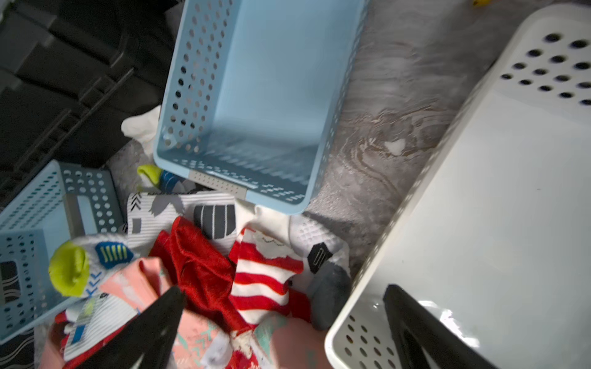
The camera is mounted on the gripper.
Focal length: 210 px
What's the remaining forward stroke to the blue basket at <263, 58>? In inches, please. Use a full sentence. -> The blue basket at <263, 58> lies ahead of the gripper tips, along the gripper axis, by 11.1 inches.
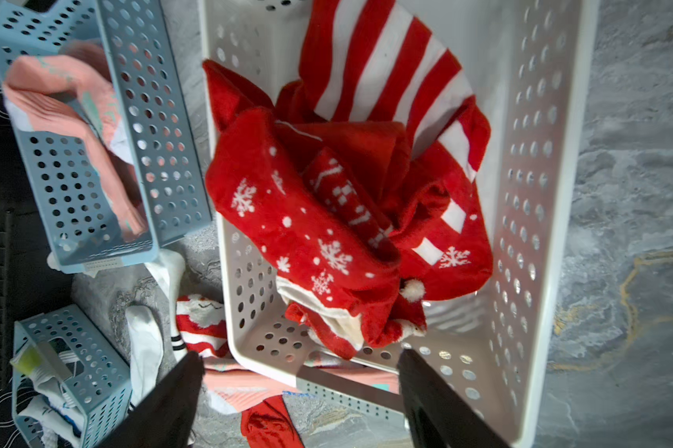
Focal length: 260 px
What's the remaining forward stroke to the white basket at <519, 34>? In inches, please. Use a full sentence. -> The white basket at <519, 34> lies ahead of the gripper tips, along the gripper axis, by 5.3 inches.
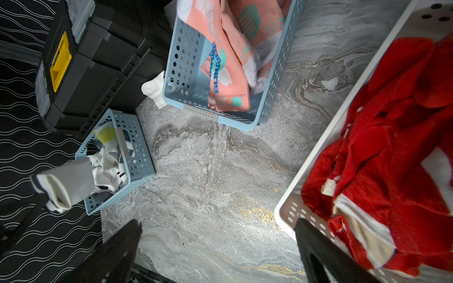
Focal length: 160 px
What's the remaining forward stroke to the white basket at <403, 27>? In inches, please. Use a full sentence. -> The white basket at <403, 27> lies ahead of the gripper tips, along the gripper axis, by 4.8 inches.
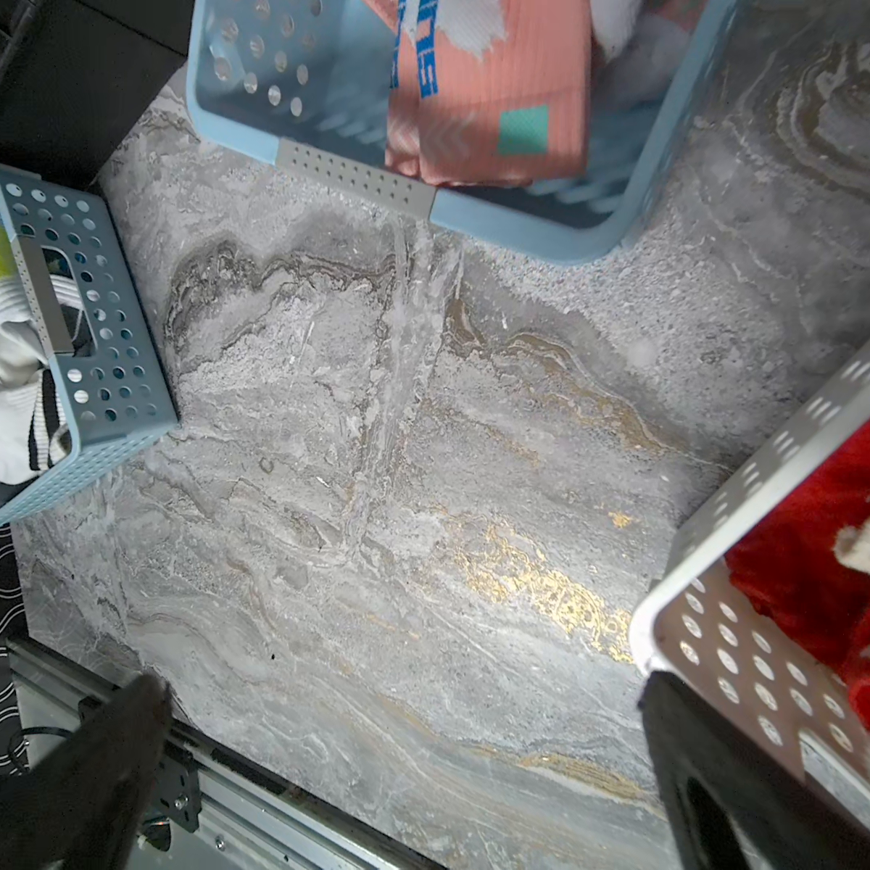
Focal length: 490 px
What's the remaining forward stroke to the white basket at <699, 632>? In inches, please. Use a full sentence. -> The white basket at <699, 632> lies ahead of the gripper tips, along the gripper axis, by 2.5 inches.
